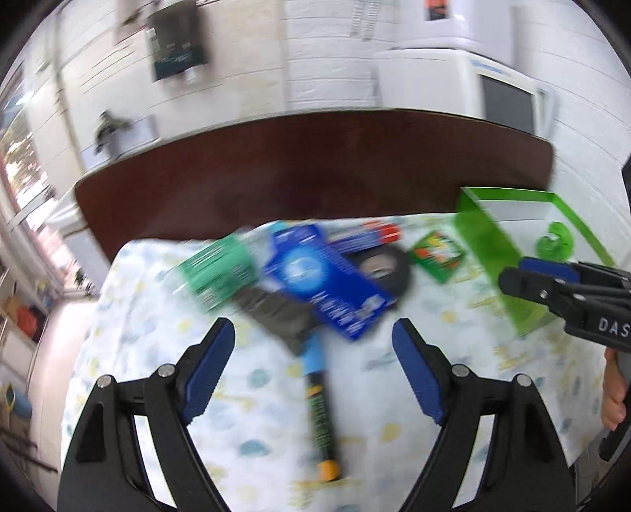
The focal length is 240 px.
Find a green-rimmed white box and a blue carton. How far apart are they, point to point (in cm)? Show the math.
Green-rimmed white box: at (509, 221), depth ≈ 32.3 cm
Blue carton: at (307, 267), depth ≈ 20.2 cm
Offset across the image ≈ 35.5 cm
Depth offset = 32.3 − 20.2 = 12.1 cm
Total distance = √(offset across the image² + depth offset²) = √(35.5² + 12.1²) = 37.5 cm
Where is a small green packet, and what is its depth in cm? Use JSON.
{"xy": [437, 253], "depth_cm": 26.0}
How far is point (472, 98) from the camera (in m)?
0.238
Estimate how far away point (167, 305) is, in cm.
25.2
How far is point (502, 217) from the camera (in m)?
0.318
